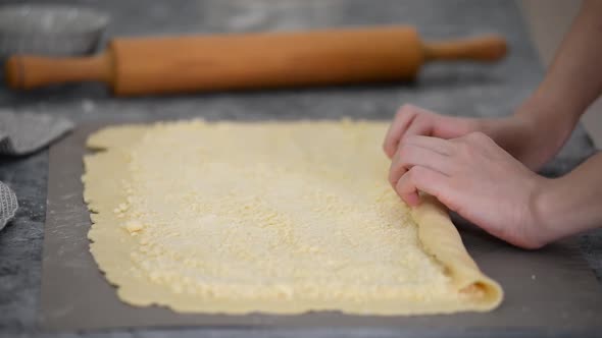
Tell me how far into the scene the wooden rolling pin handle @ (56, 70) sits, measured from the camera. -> About 1.064 m.
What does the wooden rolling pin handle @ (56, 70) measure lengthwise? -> About 0.091 m.
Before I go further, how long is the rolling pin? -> About 0.443 m.
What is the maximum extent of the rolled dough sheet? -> About 0.277 m.
